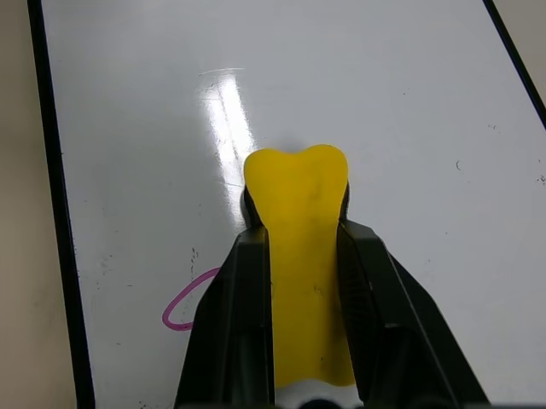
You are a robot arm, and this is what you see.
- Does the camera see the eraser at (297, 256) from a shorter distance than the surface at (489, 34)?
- Yes.
